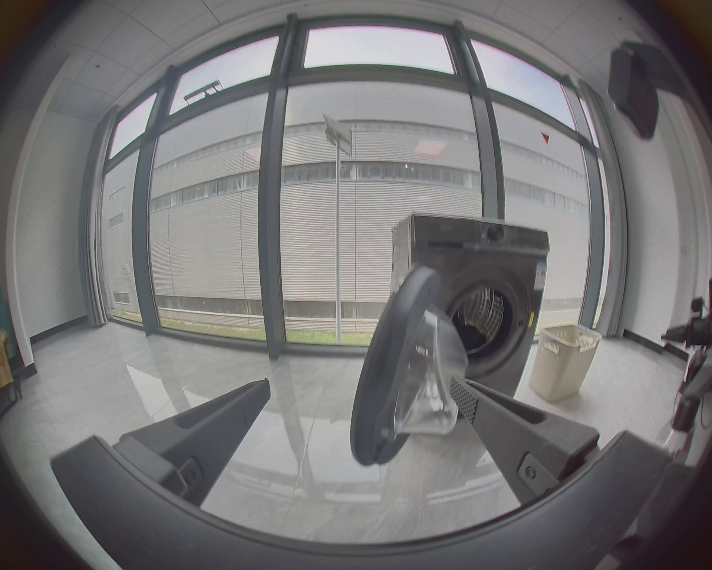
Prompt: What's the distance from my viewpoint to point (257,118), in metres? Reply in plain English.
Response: Point (257,118) lies at roughly 1.03 metres from the camera.

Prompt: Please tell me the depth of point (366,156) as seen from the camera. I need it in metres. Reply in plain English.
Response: The camera's distance to point (366,156) comes out to 1.11 metres.

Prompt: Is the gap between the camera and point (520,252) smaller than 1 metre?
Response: Yes.

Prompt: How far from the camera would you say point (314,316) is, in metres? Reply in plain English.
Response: Relative to the camera, point (314,316) sits at a depth of 1.32 metres.

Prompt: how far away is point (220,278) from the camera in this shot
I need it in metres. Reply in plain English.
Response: Relative to the camera, point (220,278) sits at a depth of 1.29 metres.

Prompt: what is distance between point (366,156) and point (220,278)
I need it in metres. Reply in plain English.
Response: Measured point to point, point (366,156) and point (220,278) are 1.37 metres apart.

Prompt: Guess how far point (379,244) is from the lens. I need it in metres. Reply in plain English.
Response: The camera sees point (379,244) at a depth of 1.22 metres.

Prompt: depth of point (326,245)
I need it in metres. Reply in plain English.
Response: Along the camera's viewing axis, point (326,245) is 1.23 metres out.

